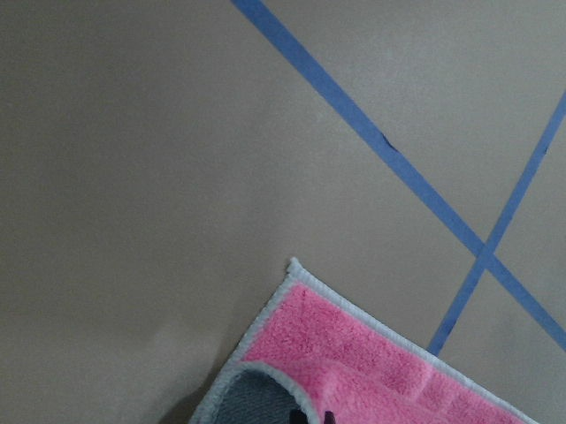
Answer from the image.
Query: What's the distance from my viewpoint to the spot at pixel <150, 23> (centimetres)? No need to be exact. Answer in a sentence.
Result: Measured from the camera, the spot at pixel <150, 23> is 16 centimetres away.
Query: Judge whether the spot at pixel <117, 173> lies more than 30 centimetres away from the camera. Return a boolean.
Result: False
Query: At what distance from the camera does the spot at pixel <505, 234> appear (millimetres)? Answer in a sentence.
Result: The spot at pixel <505, 234> has a depth from the camera of 255 millimetres.
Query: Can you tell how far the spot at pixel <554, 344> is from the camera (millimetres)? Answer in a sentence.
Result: The z-distance from the camera to the spot at pixel <554, 344> is 284 millimetres.
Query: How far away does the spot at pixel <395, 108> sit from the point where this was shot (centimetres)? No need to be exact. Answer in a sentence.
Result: The spot at pixel <395, 108> lies at roughly 21 centimetres from the camera.
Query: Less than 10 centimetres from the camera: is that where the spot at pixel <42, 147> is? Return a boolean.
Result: False
